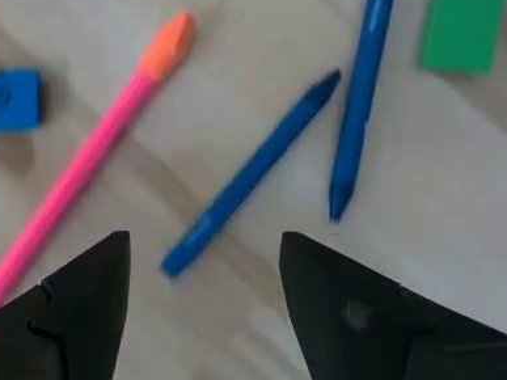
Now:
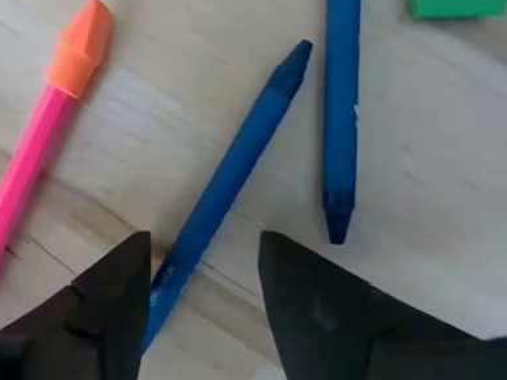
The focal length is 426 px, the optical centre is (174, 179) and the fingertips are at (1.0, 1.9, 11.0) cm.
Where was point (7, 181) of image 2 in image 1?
[92, 140]
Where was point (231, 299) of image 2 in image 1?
[248, 253]
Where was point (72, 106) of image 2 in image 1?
[155, 87]
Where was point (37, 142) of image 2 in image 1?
[122, 112]
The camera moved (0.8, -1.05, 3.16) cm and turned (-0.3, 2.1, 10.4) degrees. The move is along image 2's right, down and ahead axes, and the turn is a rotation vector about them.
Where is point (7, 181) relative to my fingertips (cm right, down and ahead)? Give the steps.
Same point in image 1: (92, 140)
Lens distortion: small
Corrected for the turn = (92, 140) rotated by (0.3, -2.1, -10.4) degrees = (70, 154)
Parallax in x = 70 - 7 = 63 px
Pixels from centre = 70 - 174 = -104 px
Depth = (focal length · move right - pixels from centre · move ahead) / parallax = (426 · 0.8 - (-104) · 3.16) / 63 = (340.8 - (-328.64)) / 63 = 669.44 / 63 = 10.6 cm
Right of the camera = (x - centre x) · depth / focal length = (7 - 174) · 10.6 / 426 = -4.2 cm
Down from the camera = (y - centre y) · depth / focal length = (181 - 179) · 10.6 / 426 = 0.0 cm
Offset = (right, down, depth) - fingertips = (-4.2, 0.0, 10.6) - (1.0, 1.9, 11.0) = (-5.2, -1.9, -0.4) cm
Between the fingers? no
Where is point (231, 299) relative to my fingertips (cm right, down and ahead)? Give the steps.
Same point in image 1: (248, 253)
Lens distortion: small
Corrected for the turn = (248, 253) rotated by (0.3, -2.1, -10.4) degrees = (244, 237)
Parallax in y = 237 - 299 = -62 px
Pixels from centre = 237 - 179 = 58 px
Depth = (focal length · move down - pixels from centre · move ahead) / parallax = (426 · (-1.05) - 58 · 3.16) / (-62) = (-447.3 - 183.28) / (-62) = -630.58 / (-62) = 10.2 cm
Right of the camera = (x - centre x) · depth / focal length = (231 - 174) · 10.2 / 426 = 1.4 cm
Down from the camera = (y - centre y) · depth / focal length = (299 - 179) · 10.2 / 426 = 2.9 cm
Offset = (right, down, depth) - fingertips = (1.4, 2.9, 10.2) - (1.0, 1.9, 11.0) = (0.4, 1.0, -0.8) cm
Between the fingers? yes
